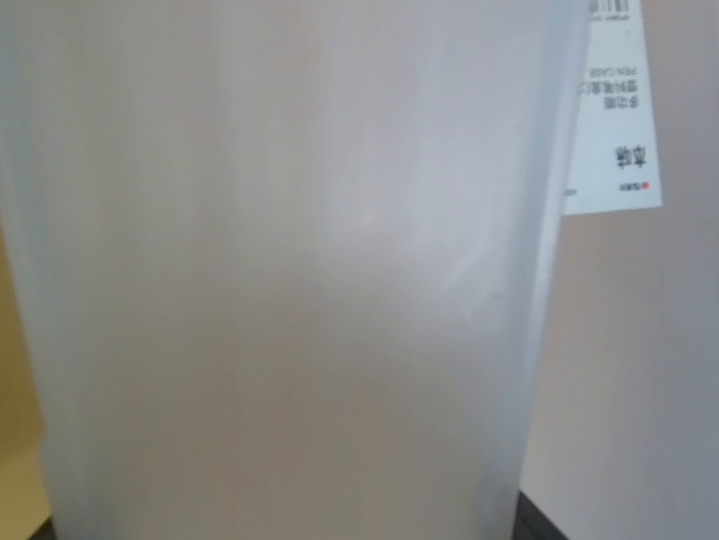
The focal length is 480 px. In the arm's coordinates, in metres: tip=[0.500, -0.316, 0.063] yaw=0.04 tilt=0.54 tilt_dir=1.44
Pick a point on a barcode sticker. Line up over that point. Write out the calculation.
Barcode sticker: at (612, 179)
Where the gripper would land: (292, 500)
Gap right in the image ~ 0.069 m
Gap up in the image ~ 0.062 m
Image right, in the arm's axes = (cos(yaw), sin(yaw)) = (cos(0.04), sin(0.04)) = (0.999, 0.040)
Image up, in the arm's axes = (-sin(yaw), cos(yaw)) = (-0.040, 0.999)
Move = gap right * image right + gap up * image up = 0.069 * (0.999, 0.040) + 0.062 * (-0.040, 0.999) = (0.066, 0.065) m
Goal = tip + move = (0.500, -0.316) + (0.066, 0.065) = (0.566, -0.251) m
Distance to move = sqrt(0.066**2 + 0.065**2) = 0.093 m
Lined up before the move (within 0.02 m)? 0.093 >= 0.02, so no
